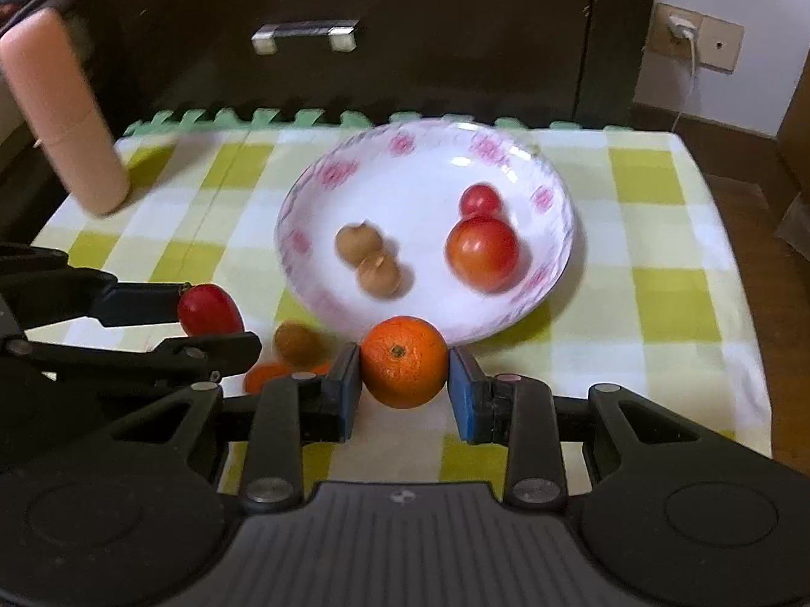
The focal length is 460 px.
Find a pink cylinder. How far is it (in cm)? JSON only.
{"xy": [36, 58], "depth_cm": 23.2}
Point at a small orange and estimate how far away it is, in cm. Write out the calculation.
Pixel: (403, 353)
Opposite edges: (404, 316), (404, 408)
Apparent span = 408 - 316 = 92 px
True span ~ 2.9 cm
Depth = focal length * true span / apparent span = 460 * 2.9 / 92 = 14.5 cm
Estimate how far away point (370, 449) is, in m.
0.22
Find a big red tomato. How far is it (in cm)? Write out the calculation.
Pixel: (481, 246)
Opposite edges: (449, 234), (515, 267)
Apparent span = sqrt((515 - 449)**2 + (267 - 234)**2) = 74 px
True span ~ 4.2 cm
Depth = focal length * true span / apparent span = 460 * 4.2 / 74 = 26.1 cm
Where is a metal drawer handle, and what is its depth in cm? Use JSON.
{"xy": [338, 31], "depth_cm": 33.2}
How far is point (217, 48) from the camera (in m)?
0.38
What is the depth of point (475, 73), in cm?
35.4
